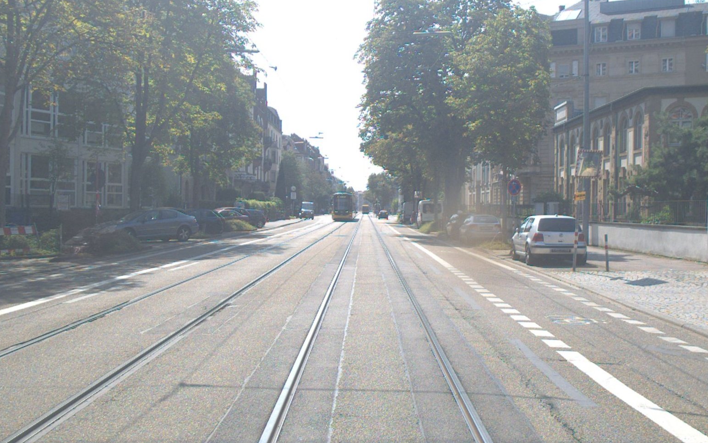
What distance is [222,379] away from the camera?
657cm

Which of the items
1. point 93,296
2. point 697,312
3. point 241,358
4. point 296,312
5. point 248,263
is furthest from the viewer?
point 248,263

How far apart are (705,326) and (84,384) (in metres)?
8.55

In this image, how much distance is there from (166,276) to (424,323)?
8.02 metres

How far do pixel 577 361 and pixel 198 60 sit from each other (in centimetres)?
3246

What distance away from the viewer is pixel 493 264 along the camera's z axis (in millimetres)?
21105

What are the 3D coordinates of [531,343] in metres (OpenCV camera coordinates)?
(2.08, 1.37, 8.61)

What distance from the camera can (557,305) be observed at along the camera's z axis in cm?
1219

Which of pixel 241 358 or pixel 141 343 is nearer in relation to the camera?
pixel 241 358

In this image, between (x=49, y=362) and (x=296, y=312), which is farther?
(x=296, y=312)

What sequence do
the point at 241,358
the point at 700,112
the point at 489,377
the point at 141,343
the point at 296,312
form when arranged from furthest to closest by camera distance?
the point at 700,112, the point at 296,312, the point at 141,343, the point at 241,358, the point at 489,377

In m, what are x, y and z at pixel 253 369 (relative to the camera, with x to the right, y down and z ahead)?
(-0.93, 1.31, 6.92)

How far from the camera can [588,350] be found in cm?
848

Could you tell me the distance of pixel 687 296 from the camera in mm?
14241

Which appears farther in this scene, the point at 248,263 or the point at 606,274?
the point at 248,263

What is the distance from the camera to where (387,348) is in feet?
26.4

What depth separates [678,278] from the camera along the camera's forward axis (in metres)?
16.8

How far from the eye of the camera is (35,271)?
17.9 metres

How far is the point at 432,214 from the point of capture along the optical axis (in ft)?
205

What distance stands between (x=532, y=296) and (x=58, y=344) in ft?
27.4

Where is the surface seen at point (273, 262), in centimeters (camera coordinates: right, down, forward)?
(-222, 108, 2063)

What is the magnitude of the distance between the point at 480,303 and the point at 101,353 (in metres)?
6.60

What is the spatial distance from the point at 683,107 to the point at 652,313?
104 feet
